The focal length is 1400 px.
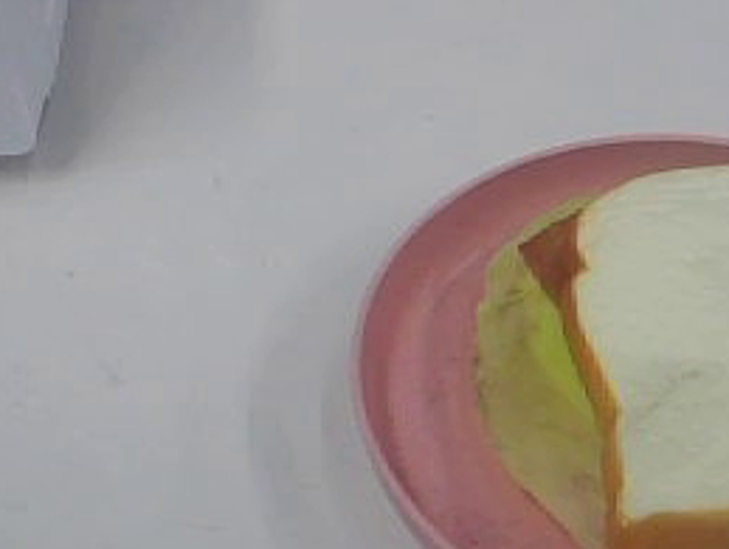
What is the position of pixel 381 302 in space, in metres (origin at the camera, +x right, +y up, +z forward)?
(0.006, -0.009, 0.461)

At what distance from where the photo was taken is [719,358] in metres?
0.405

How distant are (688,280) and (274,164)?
7.20 inches

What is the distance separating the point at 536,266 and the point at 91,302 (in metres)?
0.157

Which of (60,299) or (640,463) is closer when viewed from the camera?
(640,463)

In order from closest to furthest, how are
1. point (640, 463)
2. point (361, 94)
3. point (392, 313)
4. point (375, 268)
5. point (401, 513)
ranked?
point (640, 463) < point (401, 513) < point (392, 313) < point (375, 268) < point (361, 94)

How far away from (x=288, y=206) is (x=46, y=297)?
9.5cm

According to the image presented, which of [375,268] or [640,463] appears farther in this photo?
[375,268]

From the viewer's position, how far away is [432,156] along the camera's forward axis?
1.788ft

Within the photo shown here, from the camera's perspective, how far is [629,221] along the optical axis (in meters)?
0.446

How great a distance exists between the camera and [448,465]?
434 mm

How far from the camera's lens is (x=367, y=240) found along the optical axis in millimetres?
515

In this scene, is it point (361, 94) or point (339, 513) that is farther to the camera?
point (361, 94)

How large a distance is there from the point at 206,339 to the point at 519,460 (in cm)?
12.3

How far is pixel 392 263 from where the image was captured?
0.467m

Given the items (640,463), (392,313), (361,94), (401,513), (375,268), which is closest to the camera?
(640,463)

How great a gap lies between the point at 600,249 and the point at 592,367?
0.150ft

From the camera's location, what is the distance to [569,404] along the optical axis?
42.2 centimetres

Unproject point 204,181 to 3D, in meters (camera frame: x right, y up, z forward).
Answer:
(-0.061, 0.035, 0.538)

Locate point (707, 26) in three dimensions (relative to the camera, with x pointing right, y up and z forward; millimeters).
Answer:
(145, 104, 600)

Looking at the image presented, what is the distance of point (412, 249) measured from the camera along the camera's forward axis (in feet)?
1.555

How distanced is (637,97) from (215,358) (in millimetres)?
210

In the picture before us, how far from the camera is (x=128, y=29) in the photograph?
0.605 m
